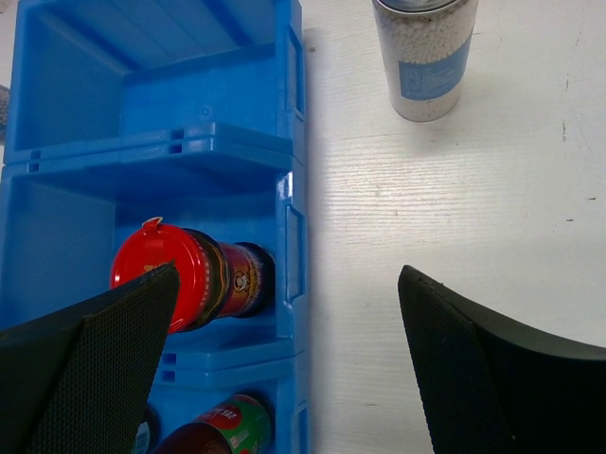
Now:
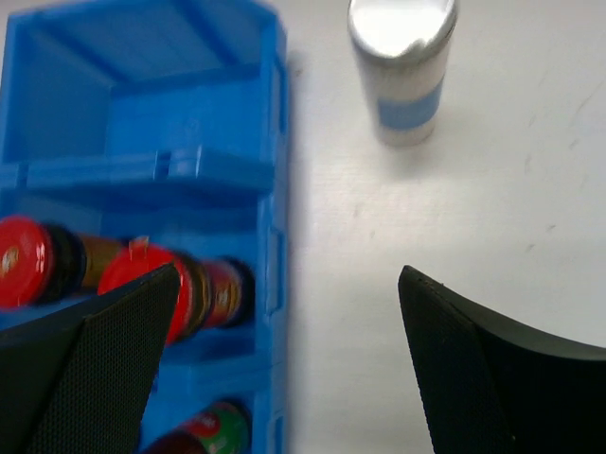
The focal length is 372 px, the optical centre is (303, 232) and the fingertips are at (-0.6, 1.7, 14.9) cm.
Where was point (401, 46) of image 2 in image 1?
out of view
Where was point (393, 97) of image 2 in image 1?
[415, 62]
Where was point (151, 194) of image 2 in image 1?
[164, 176]
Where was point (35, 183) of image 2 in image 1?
[47, 168]
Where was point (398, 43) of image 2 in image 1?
out of view
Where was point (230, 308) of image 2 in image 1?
[249, 294]
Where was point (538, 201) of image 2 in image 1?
[575, 173]
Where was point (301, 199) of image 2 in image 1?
[320, 180]
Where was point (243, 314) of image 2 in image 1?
[264, 300]
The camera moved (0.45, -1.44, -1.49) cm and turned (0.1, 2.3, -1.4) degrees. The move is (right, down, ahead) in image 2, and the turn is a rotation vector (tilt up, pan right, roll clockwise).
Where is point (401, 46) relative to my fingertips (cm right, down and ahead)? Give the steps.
In image 1: out of view, so can't triangulate
Depth by eye ~ 19.8 cm
Right of the camera = (x - centre x) * depth / focal length = (401 - 303) * 19.8 / 372 = 5.2 cm
Down from the camera = (y - centre y) * depth / focal length = (46 - 232) * 19.8 / 372 = -9.9 cm
From the fingertips = (right, down, depth) - fingertips = (5.2, -9.9, 19.8) - (-0.6, 1.7, 14.9) = (5.8, -11.6, 4.9) cm
Between the fingers? no
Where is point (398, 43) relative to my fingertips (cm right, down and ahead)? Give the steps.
In image 1: out of view, so can't triangulate
Depth by eye ~ 19.8 cm
Right of the camera = (x - centre x) * depth / focal length = (398 - 303) * 19.8 / 372 = 5.1 cm
Down from the camera = (y - centre y) * depth / focal length = (43 - 232) * 19.8 / 372 = -10.1 cm
From the fingertips = (right, down, depth) - fingertips = (5.1, -10.1, 19.8) - (-0.6, 1.7, 14.9) = (5.7, -11.8, 4.9) cm
Between the fingers? no
